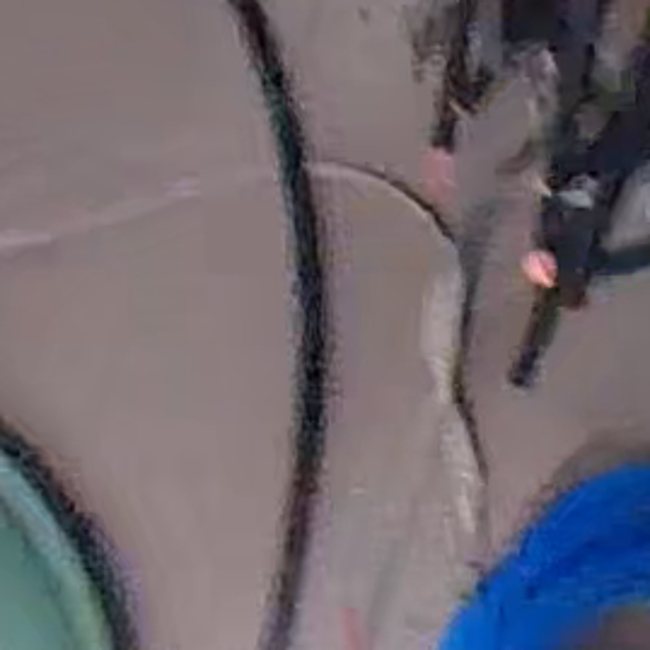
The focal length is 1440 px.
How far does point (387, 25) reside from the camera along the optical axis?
720mm

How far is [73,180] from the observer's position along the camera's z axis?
2.396ft

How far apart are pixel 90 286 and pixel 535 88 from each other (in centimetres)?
25.2

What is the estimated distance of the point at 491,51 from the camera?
61.1 centimetres

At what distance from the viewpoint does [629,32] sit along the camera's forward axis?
60.5cm

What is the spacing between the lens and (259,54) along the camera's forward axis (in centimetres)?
73.7

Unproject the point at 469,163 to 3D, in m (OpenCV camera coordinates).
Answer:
(0.063, -0.070, 0.623)

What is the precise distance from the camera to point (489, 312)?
27.34 inches

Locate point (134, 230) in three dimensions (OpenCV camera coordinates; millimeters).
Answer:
(-94, -47, 728)

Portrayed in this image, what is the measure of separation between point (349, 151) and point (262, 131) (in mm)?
47

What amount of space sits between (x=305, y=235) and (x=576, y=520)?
194mm

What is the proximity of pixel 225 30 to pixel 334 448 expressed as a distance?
219mm

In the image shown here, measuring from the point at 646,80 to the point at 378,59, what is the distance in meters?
0.161

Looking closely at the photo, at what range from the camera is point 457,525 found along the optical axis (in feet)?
2.266

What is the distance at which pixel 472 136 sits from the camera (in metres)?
0.618

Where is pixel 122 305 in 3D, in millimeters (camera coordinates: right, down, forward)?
(-101, -9, 730)

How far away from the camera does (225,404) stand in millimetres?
723

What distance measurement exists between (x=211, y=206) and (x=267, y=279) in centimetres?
4.6
